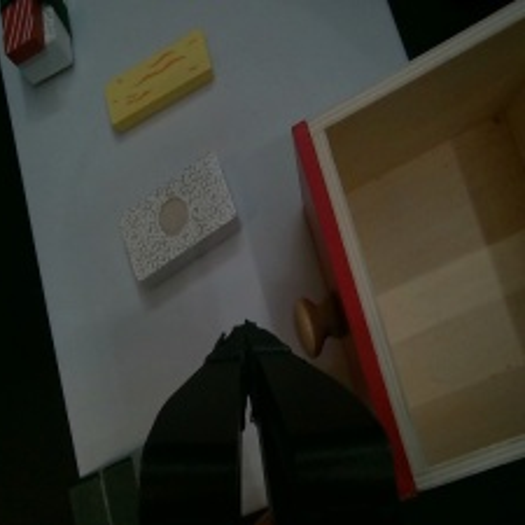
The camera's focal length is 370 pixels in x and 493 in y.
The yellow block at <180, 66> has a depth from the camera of 247 mm.
